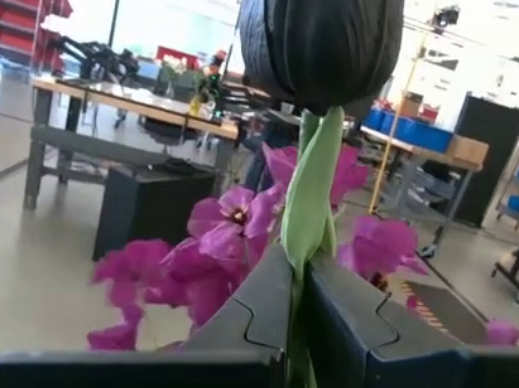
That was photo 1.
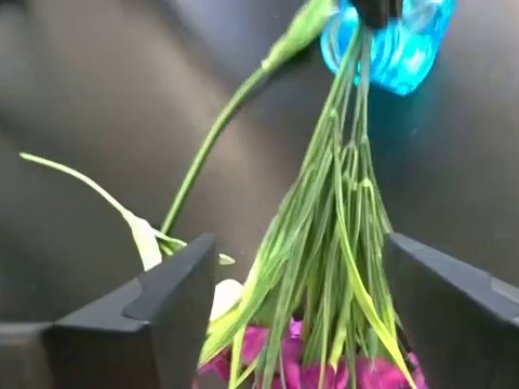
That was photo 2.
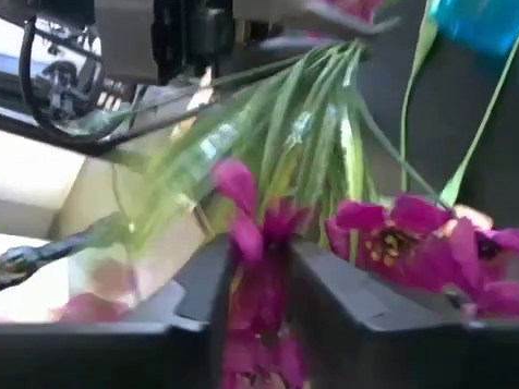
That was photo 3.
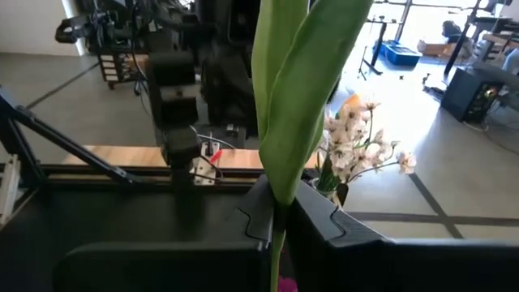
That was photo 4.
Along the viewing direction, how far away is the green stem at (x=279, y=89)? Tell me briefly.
Somewhere near 0.08 m.
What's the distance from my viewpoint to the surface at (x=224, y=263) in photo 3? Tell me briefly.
0.08 m from the camera.
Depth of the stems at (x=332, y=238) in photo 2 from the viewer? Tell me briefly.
Estimated at 0.19 m.
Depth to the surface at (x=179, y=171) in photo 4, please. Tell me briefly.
It's 0.66 m away.
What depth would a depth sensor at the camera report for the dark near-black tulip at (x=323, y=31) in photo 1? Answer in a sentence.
The dark near-black tulip at (x=323, y=31) in photo 1 sits about 0.08 m away.
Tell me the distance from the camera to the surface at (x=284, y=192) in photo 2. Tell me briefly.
0.29 m or so.
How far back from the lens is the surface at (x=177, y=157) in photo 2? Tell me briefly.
Roughly 0.33 m.
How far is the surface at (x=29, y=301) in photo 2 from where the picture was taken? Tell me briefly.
Roughly 0.33 m.
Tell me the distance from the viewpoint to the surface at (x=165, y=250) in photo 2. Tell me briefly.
Roughly 0.30 m from the viewpoint.
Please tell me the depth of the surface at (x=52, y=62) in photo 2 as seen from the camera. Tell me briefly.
Somewhere near 0.45 m.
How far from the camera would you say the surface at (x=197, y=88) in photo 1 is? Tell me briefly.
Roughly 2.69 m from the viewpoint.
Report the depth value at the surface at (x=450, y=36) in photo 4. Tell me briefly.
4.42 m from the camera.
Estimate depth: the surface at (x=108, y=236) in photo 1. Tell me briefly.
About 2.16 m.
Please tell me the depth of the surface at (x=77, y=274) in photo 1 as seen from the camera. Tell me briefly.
Its depth is about 2.12 m.
